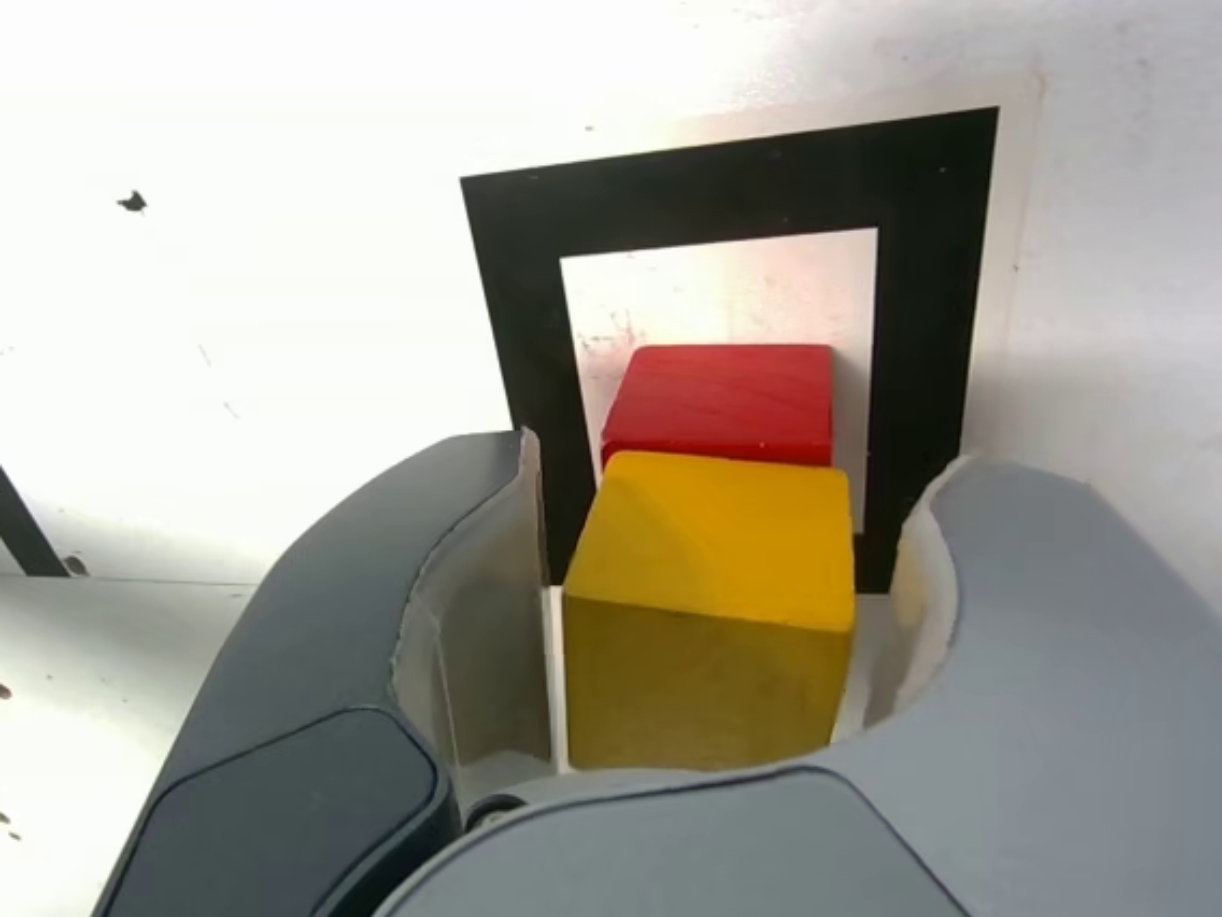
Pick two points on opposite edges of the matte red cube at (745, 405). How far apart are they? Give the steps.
Actual size ≈ 3.9 cm
Endpoints: (614, 405), (831, 405)
Apparent size = 831 − 614 = 217 px
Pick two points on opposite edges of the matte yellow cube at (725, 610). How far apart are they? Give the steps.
Actual size ≈ 3.9 cm
Endpoints: (564, 610), (853, 610)
Apparent size = 853 − 564 = 289 px
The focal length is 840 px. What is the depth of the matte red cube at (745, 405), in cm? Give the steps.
Distance from the camera = focal length × actual size ÷ apparent size = 840 × 3.9 ÷ 217 = 15.1 cm
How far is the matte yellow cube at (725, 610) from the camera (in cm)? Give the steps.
Distance from the camera = focal length × actual size ÷ apparent size = 840 × 3.9 ÷ 289 = 11.3 cm
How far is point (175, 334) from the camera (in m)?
0.21
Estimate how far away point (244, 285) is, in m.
0.20
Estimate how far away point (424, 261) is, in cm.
18.2
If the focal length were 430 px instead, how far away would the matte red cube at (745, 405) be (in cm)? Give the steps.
Distance from the camera = focal length × actual size ÷ apparent size = 430 × 3.9 ÷ 217 = 7.7 cm
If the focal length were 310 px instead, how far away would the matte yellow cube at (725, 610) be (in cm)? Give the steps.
Distance from the camera = focal length × actual size ÷ apparent size = 310 × 3.9 ÷ 289 = 4.2 cm
